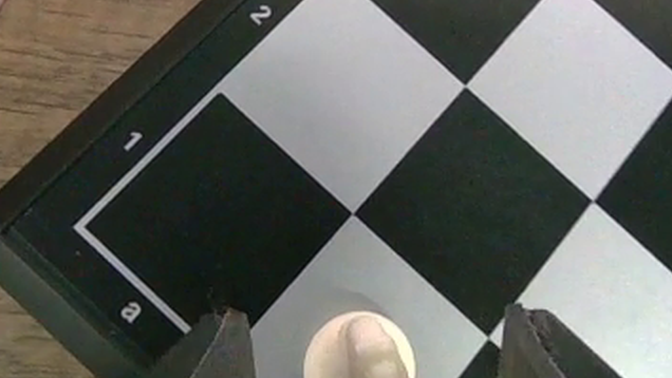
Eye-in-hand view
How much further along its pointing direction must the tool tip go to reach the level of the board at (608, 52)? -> Approx. 62 millimeters.
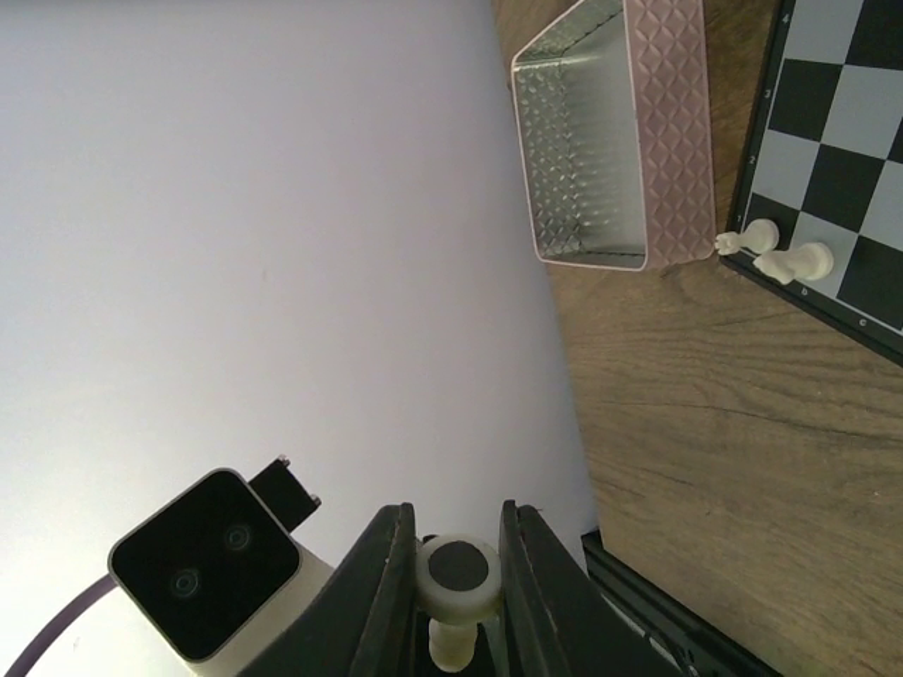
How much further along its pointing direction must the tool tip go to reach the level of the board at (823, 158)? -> Approx. 185 millimeters.
